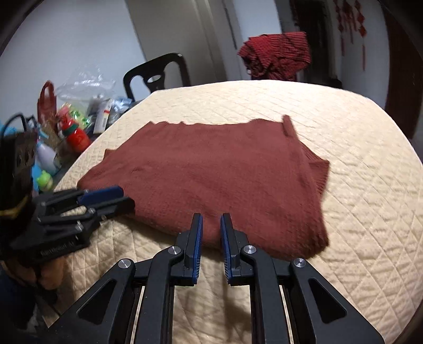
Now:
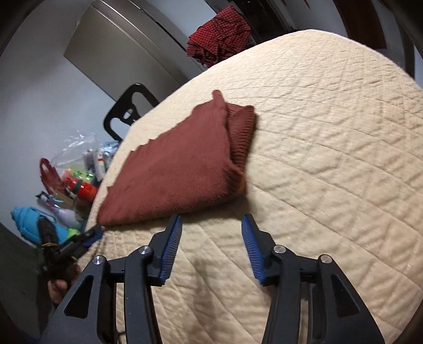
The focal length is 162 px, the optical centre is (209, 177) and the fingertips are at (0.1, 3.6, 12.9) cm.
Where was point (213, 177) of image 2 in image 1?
[292, 232]
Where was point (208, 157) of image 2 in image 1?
[287, 201]
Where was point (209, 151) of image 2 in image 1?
[287, 194]
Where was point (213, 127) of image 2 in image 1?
[291, 163]
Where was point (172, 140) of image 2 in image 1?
[220, 142]
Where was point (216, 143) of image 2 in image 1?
[298, 188]
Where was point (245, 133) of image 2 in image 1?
[320, 190]
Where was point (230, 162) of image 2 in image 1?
[320, 224]
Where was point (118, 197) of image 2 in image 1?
[121, 172]
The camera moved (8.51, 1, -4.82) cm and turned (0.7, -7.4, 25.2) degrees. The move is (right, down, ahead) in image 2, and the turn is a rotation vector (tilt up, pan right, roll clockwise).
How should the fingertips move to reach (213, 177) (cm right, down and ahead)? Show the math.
Same point in image 1: (292, 232)
Lens distortion: too large to triangulate
Depth ≈ 14.5 cm
Right of the camera = (x - centre x) × depth / focal length = (213 - 209) × 14.5 / 162 = 0.4 cm
Down from the camera = (y - centre y) × depth / focal length = (177 - 177) × 14.5 / 162 = 0.0 cm
From the fingertips = (right, down, depth) - fingertips = (0.4, 0.0, 14.5) - (0.1, 3.6, 12.9) = (0.3, -3.6, 1.6) cm
Between the fingers? no
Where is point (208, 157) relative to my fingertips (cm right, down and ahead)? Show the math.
Same point in image 1: (287, 201)
Lens distortion: small
Corrected for the turn = (287, 201) rotated by (-0.7, 7.4, -25.2) degrees = (318, 162)
Shift in x = 318 - 208 = 110 px
Pixels from centre = 318 - 209 = 109 px
Depth = (focal length × move right - pixels from centre × move ahead) / shift = (162 × 8.51 - 109 × (-4.82)) / 110 = (1378.62 - (-525.38)) / 110 = 1904 / 110 = 17.3 cm
Right of the camera = (x - centre x) × depth / focal length = (208 - 209) × 17.3 / 162 = -0.1 cm
Down from the camera = (y - centre y) × depth / focal length = (157 - 177) × 17.3 / 162 = -2.1 cm
From the fingertips = (right, down, depth) - fingertips = (-0.1, -2.1, 17.3) - (0.1, 3.6, 12.9) = (-0.2, -5.7, 4.4) cm
Between the fingers? no
